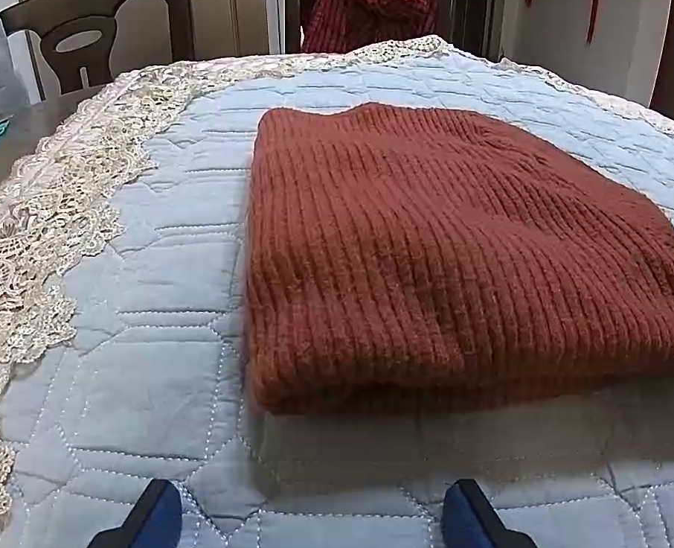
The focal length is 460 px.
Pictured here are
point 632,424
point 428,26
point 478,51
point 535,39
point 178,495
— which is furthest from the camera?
point 478,51

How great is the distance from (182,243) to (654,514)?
0.703 feet

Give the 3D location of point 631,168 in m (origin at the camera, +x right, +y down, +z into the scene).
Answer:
(0.240, -0.099, 0.315)

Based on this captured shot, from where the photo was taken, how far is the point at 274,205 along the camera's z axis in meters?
0.155

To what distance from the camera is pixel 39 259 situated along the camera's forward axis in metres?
0.201

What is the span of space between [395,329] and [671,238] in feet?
0.418

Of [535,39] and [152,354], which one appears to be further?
[535,39]

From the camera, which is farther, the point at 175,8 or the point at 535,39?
the point at 535,39

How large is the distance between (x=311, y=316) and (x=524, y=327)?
57mm

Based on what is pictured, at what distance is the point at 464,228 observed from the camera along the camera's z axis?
0.442ft

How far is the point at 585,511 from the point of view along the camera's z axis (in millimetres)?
105

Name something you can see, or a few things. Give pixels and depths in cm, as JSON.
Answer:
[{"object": "rust-red knitted sweater", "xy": [457, 255], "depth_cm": 12.7}]

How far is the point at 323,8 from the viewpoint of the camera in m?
0.933

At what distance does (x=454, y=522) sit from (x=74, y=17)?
849mm

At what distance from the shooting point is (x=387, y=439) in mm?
125

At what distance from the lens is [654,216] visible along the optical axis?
16.0cm

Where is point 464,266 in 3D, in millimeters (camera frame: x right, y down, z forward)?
(35, -3, 125)

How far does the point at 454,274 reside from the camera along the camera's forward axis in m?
0.122
